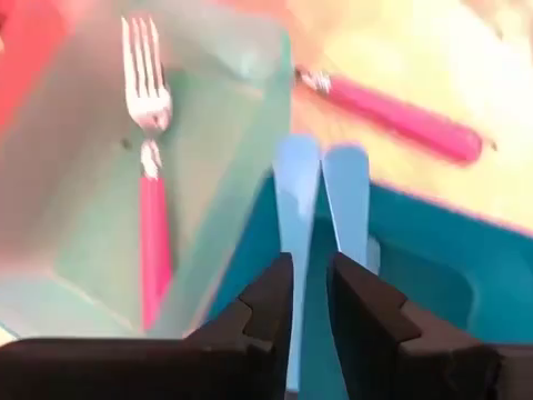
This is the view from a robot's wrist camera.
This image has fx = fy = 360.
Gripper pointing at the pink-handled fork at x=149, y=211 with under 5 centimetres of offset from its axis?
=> no
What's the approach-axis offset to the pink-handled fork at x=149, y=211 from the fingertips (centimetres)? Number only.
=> 10.2
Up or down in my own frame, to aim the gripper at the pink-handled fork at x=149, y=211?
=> down
